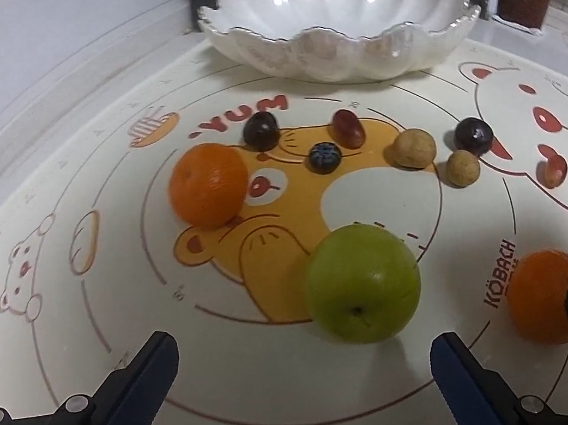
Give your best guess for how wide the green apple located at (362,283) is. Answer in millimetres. 46 mm
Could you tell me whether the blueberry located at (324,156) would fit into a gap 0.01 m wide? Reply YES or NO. NO
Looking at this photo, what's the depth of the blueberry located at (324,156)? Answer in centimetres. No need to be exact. 20 cm
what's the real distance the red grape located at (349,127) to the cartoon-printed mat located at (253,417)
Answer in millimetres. 182 mm
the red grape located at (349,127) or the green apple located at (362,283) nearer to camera the green apple
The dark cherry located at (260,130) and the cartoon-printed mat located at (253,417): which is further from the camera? the dark cherry
